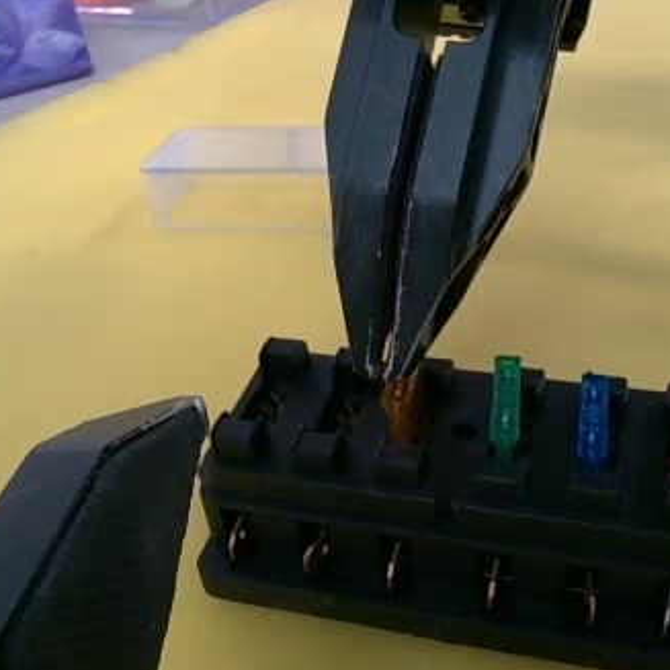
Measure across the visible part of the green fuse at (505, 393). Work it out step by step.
Physical size ≈ 1.9 cm
Edges: (505, 357), (505, 462)
Apparent size = 462 - 357 = 105 px
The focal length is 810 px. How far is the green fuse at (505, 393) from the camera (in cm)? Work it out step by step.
Depth = focal length × physical size / apparent size = 810 × 1.9 / 105 = 14.7 cm
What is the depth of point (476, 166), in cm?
12.5
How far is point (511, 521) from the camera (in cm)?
13.3
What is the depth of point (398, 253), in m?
0.13
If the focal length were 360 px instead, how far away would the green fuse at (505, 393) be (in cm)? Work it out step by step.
Depth = focal length × physical size / apparent size = 360 × 1.9 / 105 = 6.5 cm
